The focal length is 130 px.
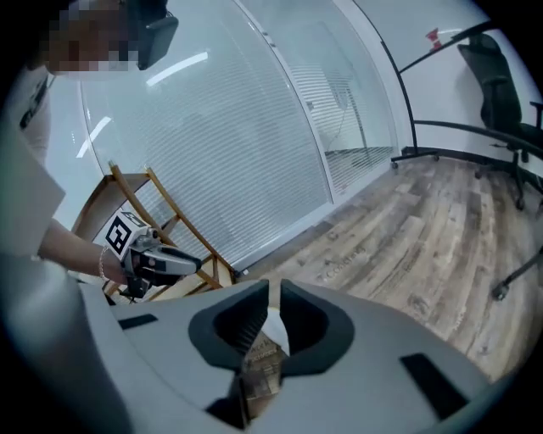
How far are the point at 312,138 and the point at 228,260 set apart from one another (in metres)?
0.872

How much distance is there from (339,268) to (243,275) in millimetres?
501

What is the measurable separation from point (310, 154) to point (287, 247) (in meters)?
0.567

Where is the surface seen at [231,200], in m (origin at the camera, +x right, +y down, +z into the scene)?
(-0.218, -0.085, 0.644)

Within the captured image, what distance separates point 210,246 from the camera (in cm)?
63.4

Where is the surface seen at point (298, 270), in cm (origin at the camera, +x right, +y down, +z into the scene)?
(11.5, 24.9, 55.7)

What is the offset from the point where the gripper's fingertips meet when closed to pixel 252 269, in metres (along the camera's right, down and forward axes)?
(-0.112, 0.251, 0.587)

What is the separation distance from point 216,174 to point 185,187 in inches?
6.75

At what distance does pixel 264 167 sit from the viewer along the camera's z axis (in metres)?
0.644

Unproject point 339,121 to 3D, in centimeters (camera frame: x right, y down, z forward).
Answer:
(42.9, -61.4, 65.7)

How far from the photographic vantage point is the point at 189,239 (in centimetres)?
59.5

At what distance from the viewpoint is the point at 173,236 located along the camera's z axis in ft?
1.834

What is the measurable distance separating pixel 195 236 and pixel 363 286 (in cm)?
75.0

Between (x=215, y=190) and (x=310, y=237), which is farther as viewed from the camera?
(x=310, y=237)

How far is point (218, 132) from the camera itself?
52.0 centimetres

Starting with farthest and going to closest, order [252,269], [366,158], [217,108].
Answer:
[366,158] > [252,269] > [217,108]

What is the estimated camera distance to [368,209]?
659mm

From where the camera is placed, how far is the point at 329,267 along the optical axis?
498mm

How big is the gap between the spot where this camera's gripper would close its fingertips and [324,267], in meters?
0.491

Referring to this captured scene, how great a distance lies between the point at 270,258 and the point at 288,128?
72.9cm

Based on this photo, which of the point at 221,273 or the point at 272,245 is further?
the point at 272,245

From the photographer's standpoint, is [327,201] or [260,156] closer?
[260,156]

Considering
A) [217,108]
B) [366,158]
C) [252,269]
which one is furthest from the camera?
[366,158]

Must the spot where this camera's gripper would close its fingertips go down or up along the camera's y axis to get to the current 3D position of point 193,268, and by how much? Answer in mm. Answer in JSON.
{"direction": "down", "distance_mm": 38}

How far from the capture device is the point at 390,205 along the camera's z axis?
1.939ft

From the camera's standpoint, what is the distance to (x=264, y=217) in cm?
73.1

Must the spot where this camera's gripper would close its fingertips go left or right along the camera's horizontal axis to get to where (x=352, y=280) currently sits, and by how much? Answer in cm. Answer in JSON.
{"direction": "right", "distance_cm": 30.1}
